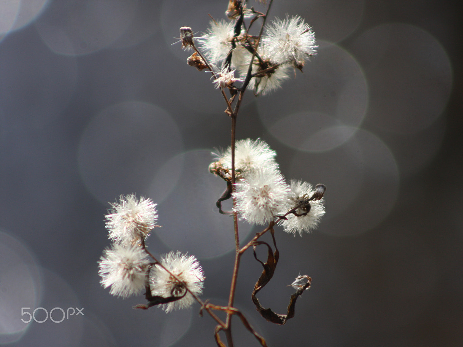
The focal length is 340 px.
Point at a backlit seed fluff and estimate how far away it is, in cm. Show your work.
Pixel: (249, 156)
Opposite edges: (217, 158), (275, 154)
Span in the image = sqrt((275 - 217)**2 + (158 - 154)**2) = 58 px
Real span ~ 1.5 cm
Depth = focal length * real span / span in the image = 340 * 1.5 / 58 = 8.8 cm
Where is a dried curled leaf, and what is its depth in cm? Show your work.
Pixel: (266, 279)
Opposite edges: (264, 242), (282, 323)
Span in the image = sqrt((282 - 264)**2 + (323 - 242)**2) = 83 px
Real span ~ 1.9 cm
Depth = focal length * real span / span in the image = 340 * 1.9 / 83 = 7.8 cm
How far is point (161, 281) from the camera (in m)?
0.076
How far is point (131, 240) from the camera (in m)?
0.077
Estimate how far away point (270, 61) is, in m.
0.084
